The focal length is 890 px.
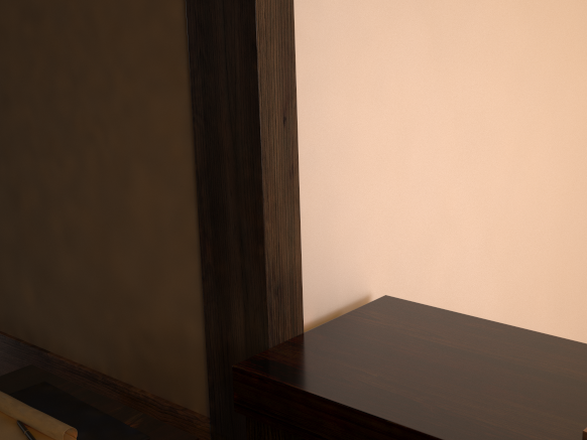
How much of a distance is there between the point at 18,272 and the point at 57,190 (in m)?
0.33

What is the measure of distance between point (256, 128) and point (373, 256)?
20.5 inches

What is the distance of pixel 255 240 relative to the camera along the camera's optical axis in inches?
66.9

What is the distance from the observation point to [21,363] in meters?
2.41

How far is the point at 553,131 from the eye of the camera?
2.62 metres

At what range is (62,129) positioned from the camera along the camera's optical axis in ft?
6.80

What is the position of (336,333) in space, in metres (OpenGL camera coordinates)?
(0.09, -0.23, -1.80)

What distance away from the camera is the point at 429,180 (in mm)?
2149

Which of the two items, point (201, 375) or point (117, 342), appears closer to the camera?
point (201, 375)

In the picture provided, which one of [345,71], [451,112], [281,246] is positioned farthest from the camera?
[451,112]

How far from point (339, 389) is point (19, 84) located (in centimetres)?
113

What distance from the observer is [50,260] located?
2.22 m

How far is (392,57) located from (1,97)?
3.21 feet

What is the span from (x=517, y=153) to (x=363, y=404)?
1207mm

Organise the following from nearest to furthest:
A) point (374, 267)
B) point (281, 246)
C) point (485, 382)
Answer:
point (485, 382) < point (281, 246) < point (374, 267)

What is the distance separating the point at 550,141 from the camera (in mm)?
2614

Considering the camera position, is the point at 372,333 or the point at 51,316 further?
the point at 51,316

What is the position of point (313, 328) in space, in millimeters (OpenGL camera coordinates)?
(40, -223, -1830)

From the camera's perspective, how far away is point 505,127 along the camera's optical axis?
240cm

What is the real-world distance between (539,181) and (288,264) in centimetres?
113

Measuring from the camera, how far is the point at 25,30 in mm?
2087

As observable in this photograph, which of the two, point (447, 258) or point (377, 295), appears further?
point (447, 258)

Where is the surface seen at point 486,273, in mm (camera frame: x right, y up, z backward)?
(526, -145, -2436)
